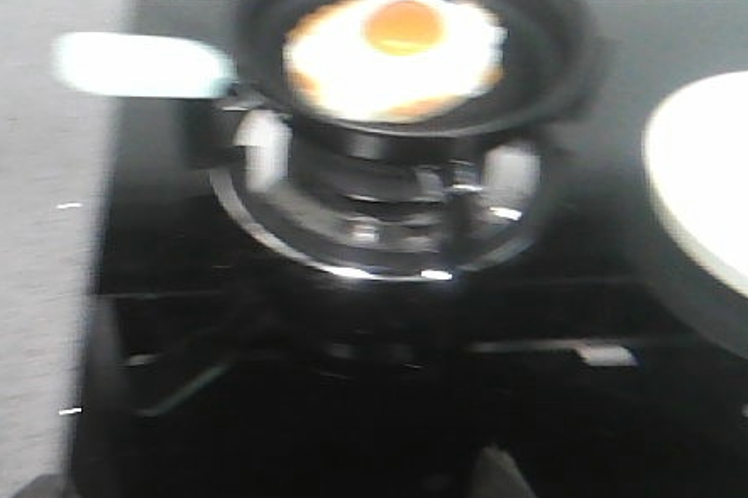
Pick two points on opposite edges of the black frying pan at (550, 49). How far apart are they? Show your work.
Real size ~ 14.9 cm
Opposite edges: (237, 71), (594, 71)
Apparent size = 594 - 237 = 357 px
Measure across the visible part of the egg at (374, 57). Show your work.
Real size ~ 9.9 cm
Opposite edges: (285, 57), (500, 57)
Apparent size = 500 - 285 = 215 px
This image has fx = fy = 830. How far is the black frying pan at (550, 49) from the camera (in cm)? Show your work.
Distance = focal length * real size / apparent size = 830 * 14.9 / 357 = 34.6 cm
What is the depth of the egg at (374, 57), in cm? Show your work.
Distance = focal length * real size / apparent size = 830 * 9.9 / 215 = 38.2 cm
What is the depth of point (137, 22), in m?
0.521
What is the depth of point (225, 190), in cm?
40.8
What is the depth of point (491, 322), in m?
0.374
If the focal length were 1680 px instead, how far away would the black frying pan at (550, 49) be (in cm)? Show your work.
Distance = focal length * real size / apparent size = 1680 * 14.9 / 357 = 70.1 cm
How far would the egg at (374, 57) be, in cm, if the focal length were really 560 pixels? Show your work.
Distance = focal length * real size / apparent size = 560 * 9.9 / 215 = 25.8 cm
